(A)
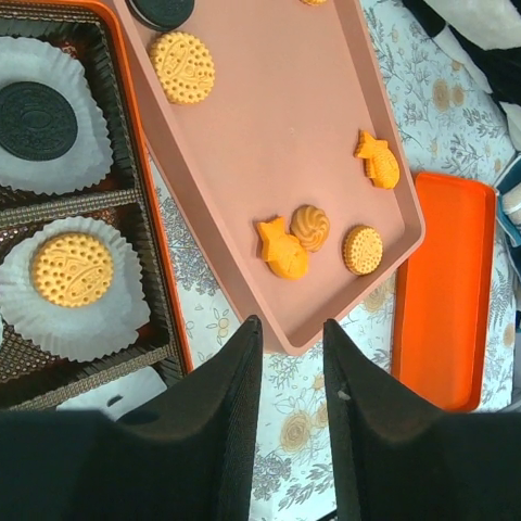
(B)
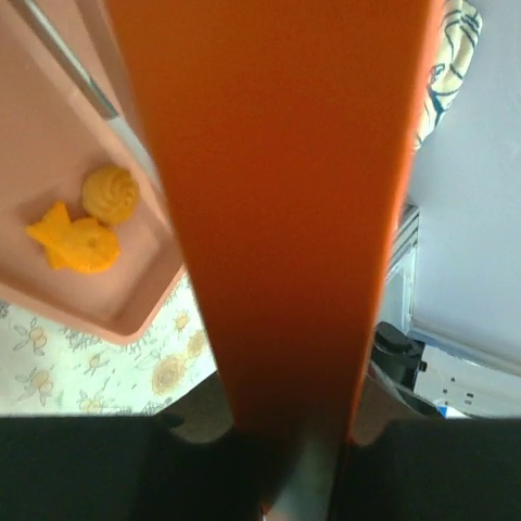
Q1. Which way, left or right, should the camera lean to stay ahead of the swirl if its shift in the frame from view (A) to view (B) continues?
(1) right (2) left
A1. 2

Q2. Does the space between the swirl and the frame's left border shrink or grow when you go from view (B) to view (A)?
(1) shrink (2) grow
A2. 2

